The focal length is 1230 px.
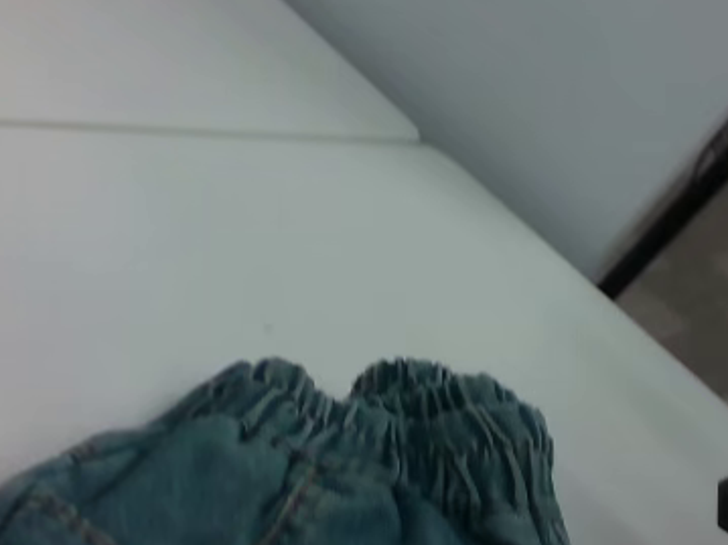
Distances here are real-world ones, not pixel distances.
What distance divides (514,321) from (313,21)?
0.414m

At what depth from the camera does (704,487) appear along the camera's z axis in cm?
69.9

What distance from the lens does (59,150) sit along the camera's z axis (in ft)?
1.884

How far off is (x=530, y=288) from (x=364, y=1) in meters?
0.341

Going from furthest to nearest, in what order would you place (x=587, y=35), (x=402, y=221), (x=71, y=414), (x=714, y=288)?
1. (x=714, y=288)
2. (x=587, y=35)
3. (x=402, y=221)
4. (x=71, y=414)

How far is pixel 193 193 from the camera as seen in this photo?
62.1 centimetres

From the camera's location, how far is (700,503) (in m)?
0.677

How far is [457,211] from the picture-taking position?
83.4 cm

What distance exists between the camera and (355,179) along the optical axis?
77.3 cm

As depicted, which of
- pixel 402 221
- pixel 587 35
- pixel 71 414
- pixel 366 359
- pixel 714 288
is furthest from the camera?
pixel 714 288

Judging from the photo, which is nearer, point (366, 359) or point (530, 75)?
point (366, 359)

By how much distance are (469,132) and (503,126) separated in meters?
0.030

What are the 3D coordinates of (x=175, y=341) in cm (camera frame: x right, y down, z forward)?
(-7.7, 2.8, 49.9)

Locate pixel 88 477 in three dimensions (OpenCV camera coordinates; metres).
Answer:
(-0.087, 0.065, 0.388)

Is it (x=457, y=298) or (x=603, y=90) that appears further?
(x=603, y=90)

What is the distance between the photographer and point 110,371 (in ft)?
1.492

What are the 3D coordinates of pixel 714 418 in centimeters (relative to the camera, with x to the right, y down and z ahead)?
(22.4, 9.4, 79.8)

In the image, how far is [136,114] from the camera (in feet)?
2.164

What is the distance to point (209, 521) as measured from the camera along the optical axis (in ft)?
1.301

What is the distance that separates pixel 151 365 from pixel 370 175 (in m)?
0.347

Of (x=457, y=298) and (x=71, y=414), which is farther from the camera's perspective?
(x=457, y=298)

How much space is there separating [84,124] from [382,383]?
209 mm

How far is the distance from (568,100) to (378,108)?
0.147 meters
